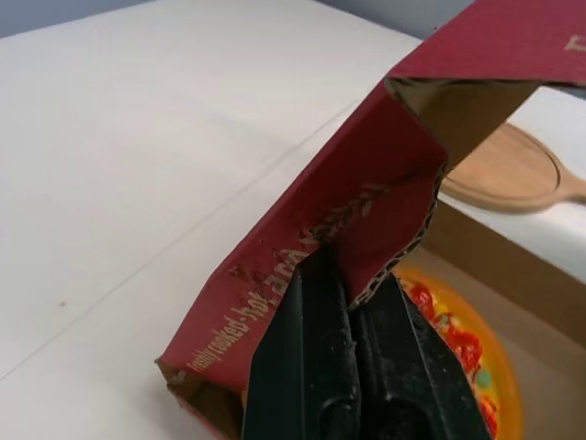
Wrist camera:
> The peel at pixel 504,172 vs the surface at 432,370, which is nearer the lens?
The surface at 432,370.
